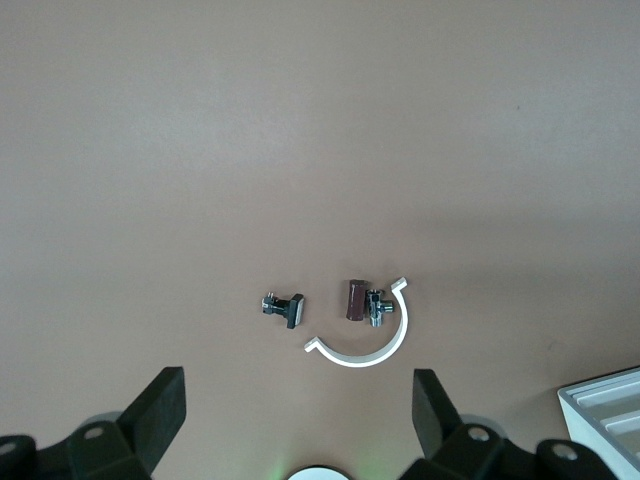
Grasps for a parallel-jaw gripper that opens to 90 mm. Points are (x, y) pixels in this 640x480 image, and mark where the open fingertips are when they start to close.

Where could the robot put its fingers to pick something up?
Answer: [[342, 297], [370, 299]]

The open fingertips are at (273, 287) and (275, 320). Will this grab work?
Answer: Yes

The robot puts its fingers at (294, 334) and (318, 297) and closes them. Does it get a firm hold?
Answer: No

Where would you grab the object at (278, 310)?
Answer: [[288, 285], [289, 333]]

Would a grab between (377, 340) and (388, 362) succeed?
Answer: Yes

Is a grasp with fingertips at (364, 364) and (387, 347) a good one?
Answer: No

